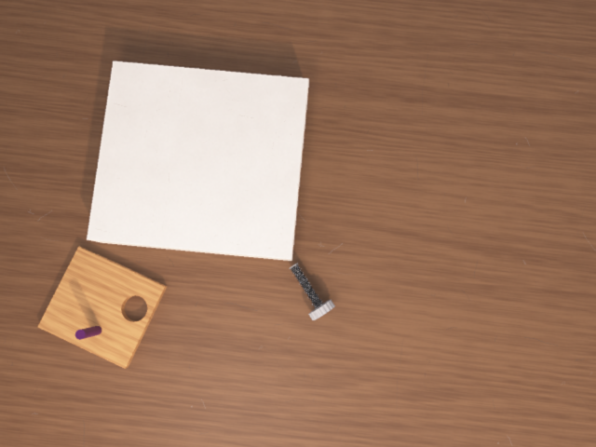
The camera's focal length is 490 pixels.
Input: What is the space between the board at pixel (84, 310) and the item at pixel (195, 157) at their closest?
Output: 1.4 cm
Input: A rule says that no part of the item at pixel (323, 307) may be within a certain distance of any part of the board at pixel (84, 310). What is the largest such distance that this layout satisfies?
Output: 13.8 cm
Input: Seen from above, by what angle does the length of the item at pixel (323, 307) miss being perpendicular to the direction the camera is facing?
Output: 57 deg
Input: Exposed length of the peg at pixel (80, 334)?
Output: 4.2 cm
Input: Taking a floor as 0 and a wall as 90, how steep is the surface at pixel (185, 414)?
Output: 0 deg
